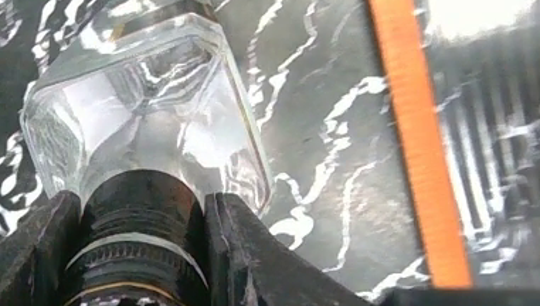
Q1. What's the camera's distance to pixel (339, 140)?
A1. About 376 millimetres.

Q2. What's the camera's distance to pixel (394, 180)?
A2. About 381 millimetres.

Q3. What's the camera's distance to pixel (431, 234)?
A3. About 364 millimetres.

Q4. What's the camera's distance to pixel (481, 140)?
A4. About 370 millimetres.

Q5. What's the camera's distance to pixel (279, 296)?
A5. About 83 millimetres.

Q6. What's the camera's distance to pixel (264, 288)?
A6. About 86 millimetres.

